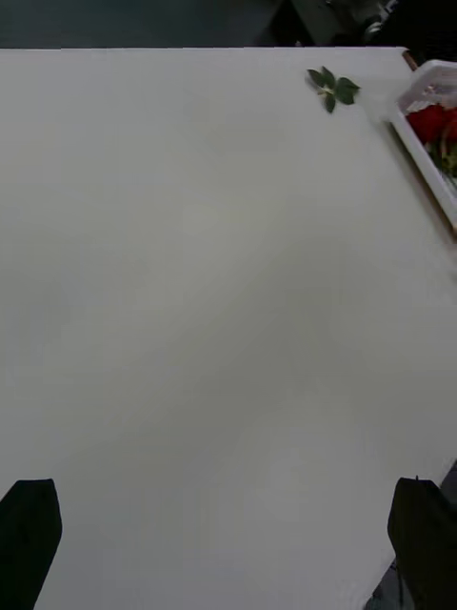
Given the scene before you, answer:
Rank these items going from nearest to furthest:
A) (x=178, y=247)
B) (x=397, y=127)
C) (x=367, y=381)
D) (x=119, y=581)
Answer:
(x=119, y=581), (x=178, y=247), (x=367, y=381), (x=397, y=127)

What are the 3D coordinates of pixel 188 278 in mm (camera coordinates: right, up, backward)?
(-44, 30, -426)

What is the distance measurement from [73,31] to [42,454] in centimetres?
173.6

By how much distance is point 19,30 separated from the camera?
135.6 centimetres

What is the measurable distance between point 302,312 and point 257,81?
40.7 centimetres

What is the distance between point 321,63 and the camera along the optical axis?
2.403ft

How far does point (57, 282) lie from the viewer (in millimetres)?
360

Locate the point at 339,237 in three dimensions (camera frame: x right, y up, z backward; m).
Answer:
(0.173, 0.103, -0.572)

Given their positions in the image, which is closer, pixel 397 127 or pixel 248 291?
pixel 248 291

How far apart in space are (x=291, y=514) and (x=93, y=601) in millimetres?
197

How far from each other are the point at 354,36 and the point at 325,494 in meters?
2.39

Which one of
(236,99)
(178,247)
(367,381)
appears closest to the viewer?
(178,247)

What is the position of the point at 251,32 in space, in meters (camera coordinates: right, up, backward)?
(0.137, 1.486, -2.014)

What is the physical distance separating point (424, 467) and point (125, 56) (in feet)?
2.24

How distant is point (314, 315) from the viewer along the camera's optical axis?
49.4 cm

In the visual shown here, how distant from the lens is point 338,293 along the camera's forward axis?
528mm

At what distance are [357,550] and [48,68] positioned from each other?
657mm

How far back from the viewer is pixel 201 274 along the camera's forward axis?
436 millimetres

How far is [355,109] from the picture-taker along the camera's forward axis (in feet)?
2.40

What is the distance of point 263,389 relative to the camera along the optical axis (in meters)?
0.42

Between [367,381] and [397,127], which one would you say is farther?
[397,127]

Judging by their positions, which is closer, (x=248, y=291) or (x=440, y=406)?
(x=248, y=291)

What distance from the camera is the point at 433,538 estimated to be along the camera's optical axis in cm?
8.6
